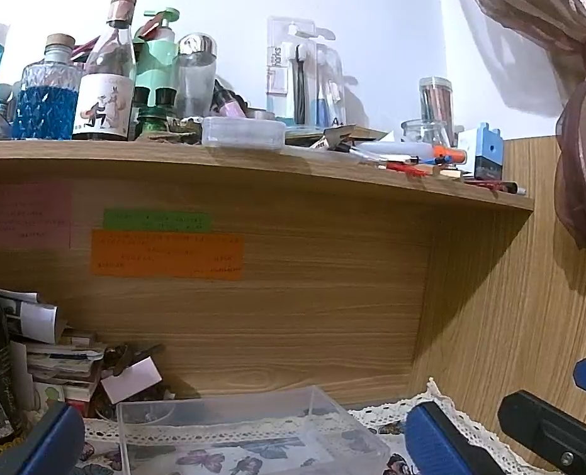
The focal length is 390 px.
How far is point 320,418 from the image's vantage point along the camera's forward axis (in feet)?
1.490

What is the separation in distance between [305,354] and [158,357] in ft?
0.725

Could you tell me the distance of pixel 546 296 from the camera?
399 millimetres

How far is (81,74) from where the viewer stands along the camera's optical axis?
0.959ft

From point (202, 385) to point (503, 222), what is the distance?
48.7 cm

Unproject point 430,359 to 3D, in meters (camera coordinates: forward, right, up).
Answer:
(0.591, 0.234, -0.194)

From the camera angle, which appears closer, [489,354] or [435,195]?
[435,195]

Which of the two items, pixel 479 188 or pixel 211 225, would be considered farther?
pixel 211 225

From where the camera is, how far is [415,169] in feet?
1.192

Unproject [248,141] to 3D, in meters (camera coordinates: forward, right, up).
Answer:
(0.283, -0.032, 0.073)

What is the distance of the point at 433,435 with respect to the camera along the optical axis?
8.9 centimetres

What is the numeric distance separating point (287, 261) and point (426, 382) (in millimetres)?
313

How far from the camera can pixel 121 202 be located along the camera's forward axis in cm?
46.6

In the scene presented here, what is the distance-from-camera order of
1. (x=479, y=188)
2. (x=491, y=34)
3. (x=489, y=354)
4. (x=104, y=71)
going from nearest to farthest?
(x=104, y=71)
(x=479, y=188)
(x=489, y=354)
(x=491, y=34)

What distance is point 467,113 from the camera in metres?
0.606

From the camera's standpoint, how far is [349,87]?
23.05 inches

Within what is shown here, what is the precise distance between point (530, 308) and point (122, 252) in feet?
1.744
